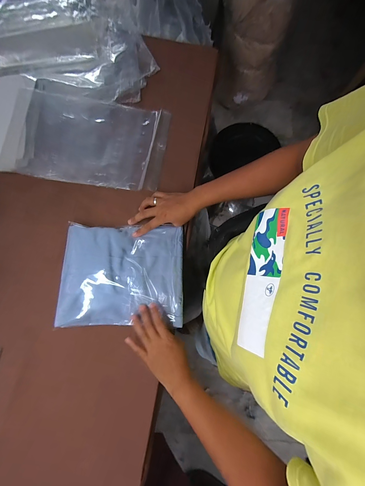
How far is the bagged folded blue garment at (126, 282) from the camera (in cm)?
46.7
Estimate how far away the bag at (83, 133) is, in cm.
55.8
